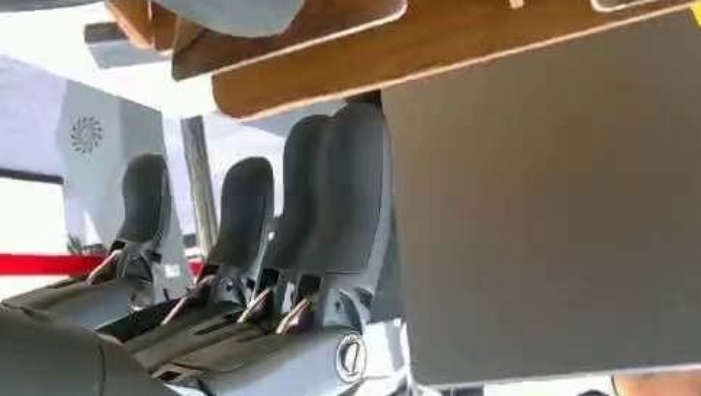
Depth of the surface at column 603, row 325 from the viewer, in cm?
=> 25.1 cm
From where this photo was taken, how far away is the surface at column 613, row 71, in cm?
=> 28.2 cm
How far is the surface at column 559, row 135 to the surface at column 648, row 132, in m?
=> 0.033 m
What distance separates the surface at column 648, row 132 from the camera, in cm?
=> 26.9 cm
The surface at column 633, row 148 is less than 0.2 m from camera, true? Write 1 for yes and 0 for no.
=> 0
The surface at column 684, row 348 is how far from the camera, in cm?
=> 24.1 cm
